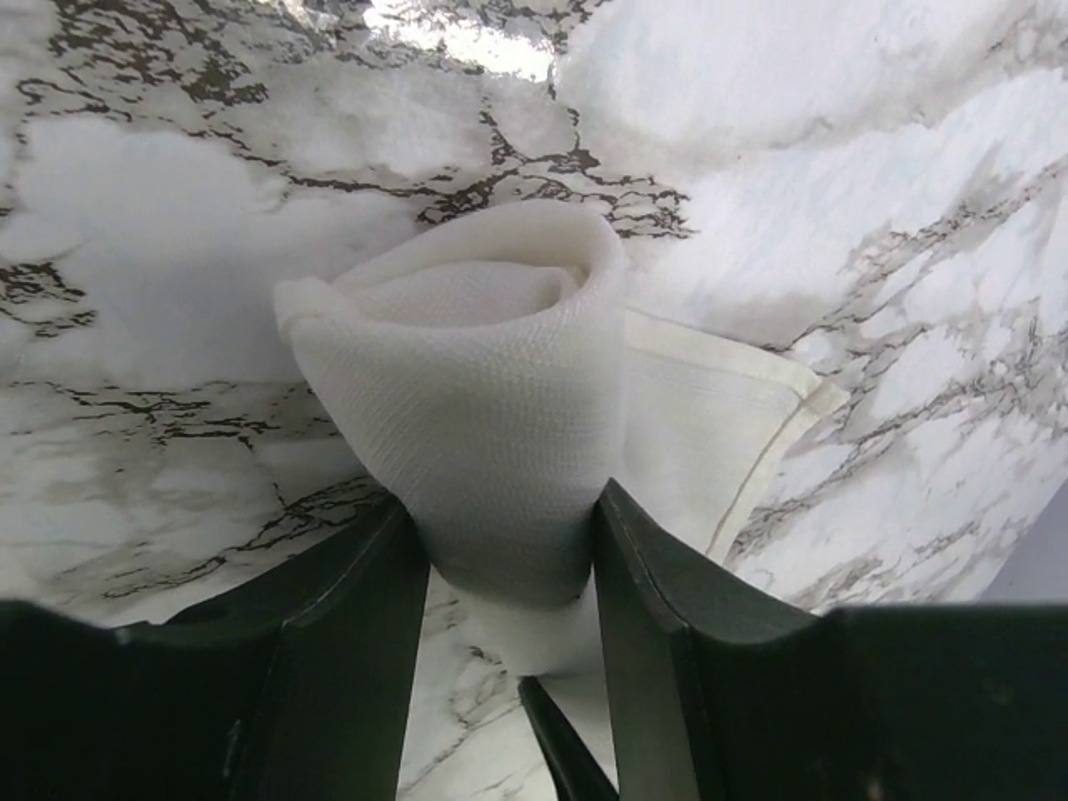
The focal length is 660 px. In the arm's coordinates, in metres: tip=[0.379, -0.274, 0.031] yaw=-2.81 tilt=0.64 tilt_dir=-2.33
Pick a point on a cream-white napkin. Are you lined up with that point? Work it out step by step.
Cream-white napkin: at (479, 362)
Spot straight below the gripper: (510, 490)
Offset right in the image ~ -0.015 m
Offset up in the image ~ 0.048 m
Image right, in the arm's axes = (cos(yaw), sin(yaw)) = (cos(-2.81), sin(-2.81)) = (-0.946, -0.326)
Image up, in the arm's axes = (-sin(yaw), cos(yaw)) = (0.326, -0.946)
Move = offset right * image right + offset up * image up = -0.015 * (-0.946, -0.326) + 0.048 * (0.326, -0.946) = (0.030, -0.041) m
Goal = tip + move = (0.379, -0.274) + (0.030, -0.041) = (0.409, -0.315) m
Length of the move = sqrt(0.030**2 + (-0.041)**2) = 0.051 m
Lined up (within 0.02 m)? 0.051 >= 0.02, so no
